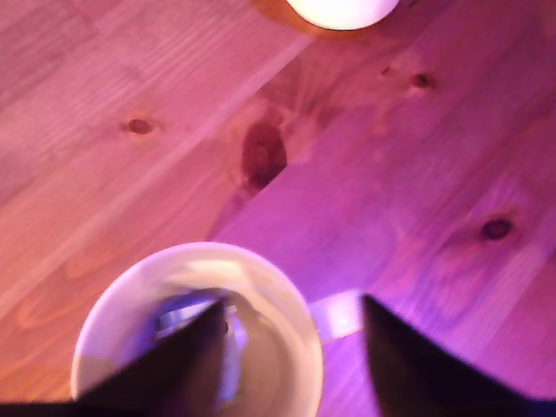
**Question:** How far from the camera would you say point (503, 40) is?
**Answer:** 0.302 m.

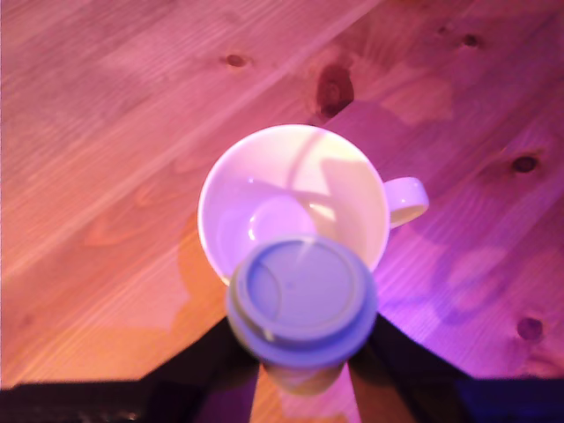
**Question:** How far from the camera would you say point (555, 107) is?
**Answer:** 0.274 m.

